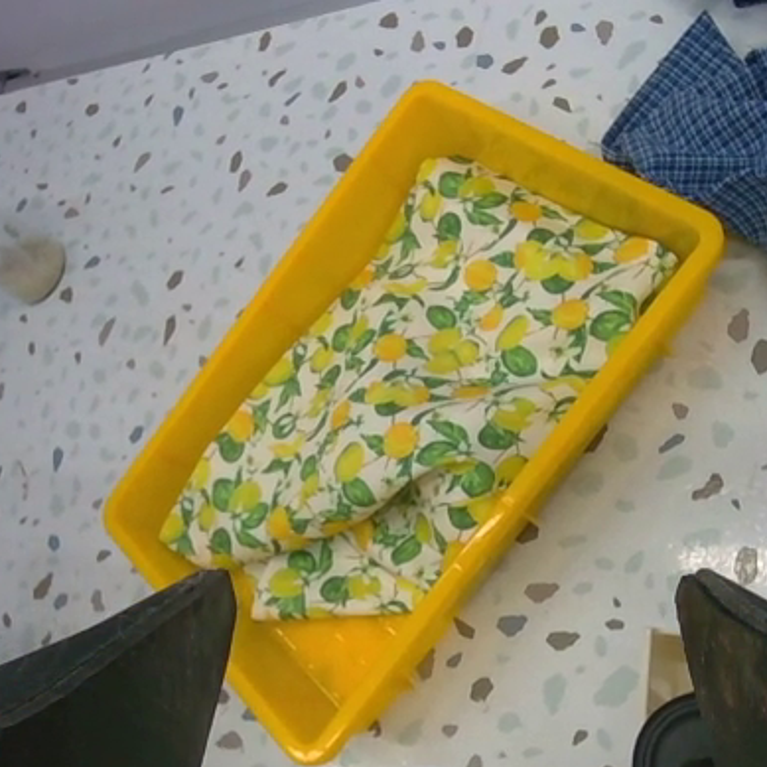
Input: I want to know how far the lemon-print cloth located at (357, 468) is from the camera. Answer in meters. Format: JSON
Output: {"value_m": 0.449}
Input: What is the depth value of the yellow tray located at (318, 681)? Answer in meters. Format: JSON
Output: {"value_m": 0.499}
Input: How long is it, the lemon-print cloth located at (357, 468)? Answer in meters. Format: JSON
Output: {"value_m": 0.323}
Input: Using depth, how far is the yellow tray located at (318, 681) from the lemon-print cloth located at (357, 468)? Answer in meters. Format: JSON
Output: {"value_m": 0.148}
